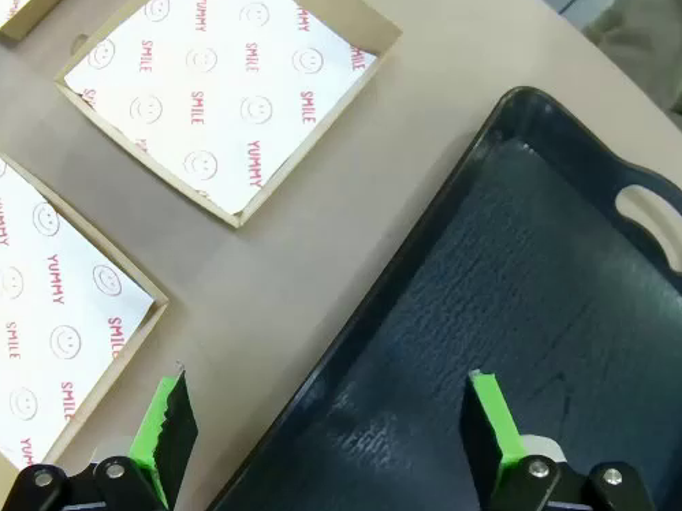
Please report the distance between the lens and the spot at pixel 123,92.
9.7 in
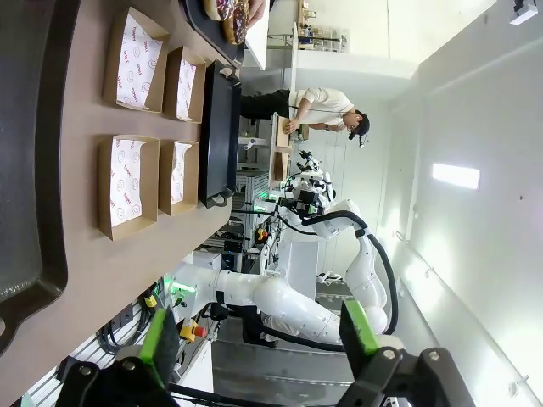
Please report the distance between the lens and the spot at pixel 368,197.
195.2 in
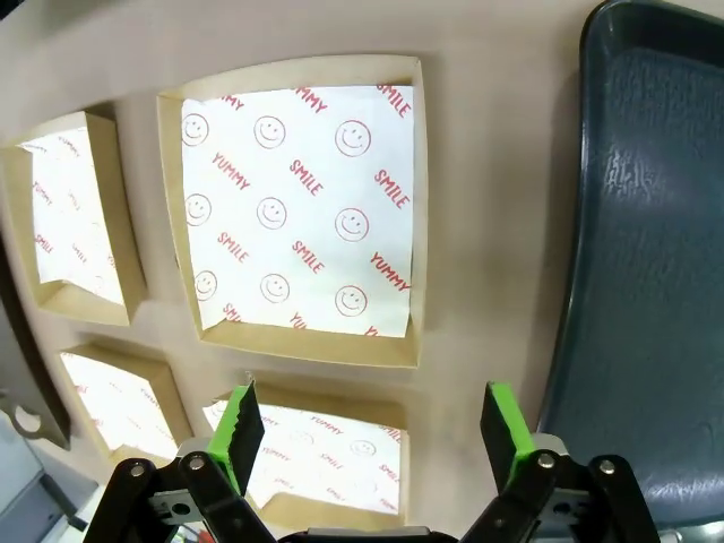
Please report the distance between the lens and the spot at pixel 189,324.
10.3 in
